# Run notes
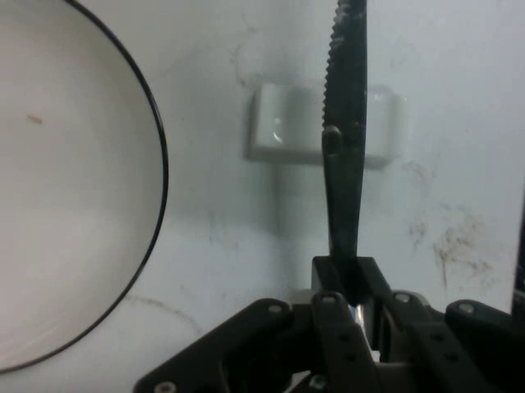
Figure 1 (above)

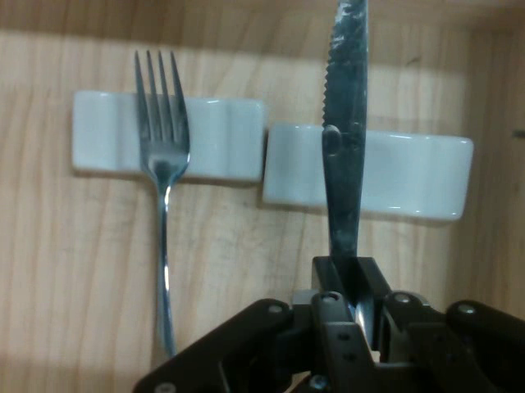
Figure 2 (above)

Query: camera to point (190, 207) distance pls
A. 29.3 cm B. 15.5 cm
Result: A
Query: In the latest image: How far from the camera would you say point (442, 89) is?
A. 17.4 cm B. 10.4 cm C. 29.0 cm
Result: C
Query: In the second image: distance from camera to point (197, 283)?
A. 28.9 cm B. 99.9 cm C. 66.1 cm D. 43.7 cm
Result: A
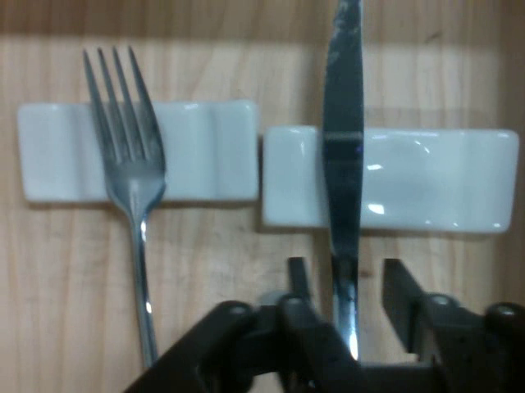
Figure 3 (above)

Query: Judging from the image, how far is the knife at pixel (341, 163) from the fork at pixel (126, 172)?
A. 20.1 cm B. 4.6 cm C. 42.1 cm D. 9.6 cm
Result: D
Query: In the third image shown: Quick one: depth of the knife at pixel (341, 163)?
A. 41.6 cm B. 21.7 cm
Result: B
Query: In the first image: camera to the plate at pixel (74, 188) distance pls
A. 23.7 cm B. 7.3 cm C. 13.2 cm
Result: A
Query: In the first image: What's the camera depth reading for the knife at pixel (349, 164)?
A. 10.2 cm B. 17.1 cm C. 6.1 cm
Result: B
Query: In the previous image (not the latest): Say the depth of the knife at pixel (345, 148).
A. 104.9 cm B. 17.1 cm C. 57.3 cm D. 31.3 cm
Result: B
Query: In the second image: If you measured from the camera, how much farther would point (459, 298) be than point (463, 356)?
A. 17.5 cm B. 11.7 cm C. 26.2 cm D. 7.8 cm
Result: A
